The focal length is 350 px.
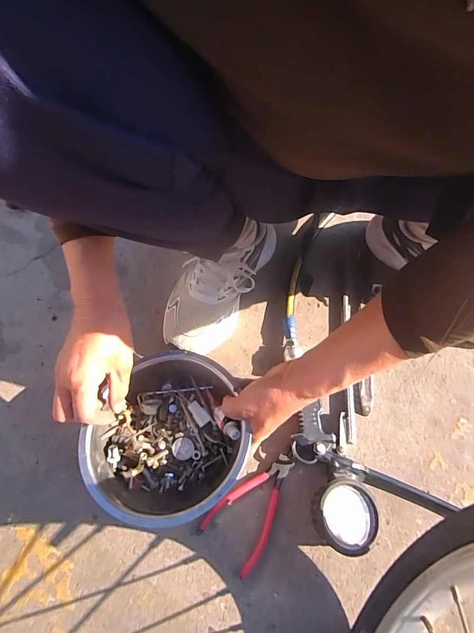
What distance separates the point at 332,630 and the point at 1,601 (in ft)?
1.186

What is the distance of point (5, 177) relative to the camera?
0.173 meters

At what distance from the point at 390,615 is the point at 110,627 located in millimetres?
286

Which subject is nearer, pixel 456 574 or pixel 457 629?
pixel 456 574

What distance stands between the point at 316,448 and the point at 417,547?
0.440 feet

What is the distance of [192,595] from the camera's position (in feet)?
1.274

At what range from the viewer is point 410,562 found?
0.331 meters

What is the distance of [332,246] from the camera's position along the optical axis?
1.953 ft

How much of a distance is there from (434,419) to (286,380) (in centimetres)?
25.0

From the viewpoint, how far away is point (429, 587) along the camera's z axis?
0.308m

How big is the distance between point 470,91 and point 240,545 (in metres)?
0.459

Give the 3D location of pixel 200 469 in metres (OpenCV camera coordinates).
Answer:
(-0.042, 0.179, 0.413)

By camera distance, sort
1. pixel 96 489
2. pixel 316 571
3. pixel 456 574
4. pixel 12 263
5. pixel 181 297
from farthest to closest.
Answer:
pixel 12 263
pixel 181 297
pixel 316 571
pixel 96 489
pixel 456 574

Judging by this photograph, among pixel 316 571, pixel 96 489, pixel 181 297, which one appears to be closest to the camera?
pixel 96 489

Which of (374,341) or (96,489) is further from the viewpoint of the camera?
(96,489)

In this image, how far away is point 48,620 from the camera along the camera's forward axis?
14.90 inches

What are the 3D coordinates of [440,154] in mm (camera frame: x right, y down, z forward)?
(122, -98, 213)

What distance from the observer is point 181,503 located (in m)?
0.414

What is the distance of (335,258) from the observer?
0.583 m

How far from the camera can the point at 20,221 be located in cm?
62.8

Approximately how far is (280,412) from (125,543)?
24.4 centimetres

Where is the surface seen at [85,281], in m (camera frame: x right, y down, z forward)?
(-0.153, -0.035, 0.356)

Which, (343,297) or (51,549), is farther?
(343,297)
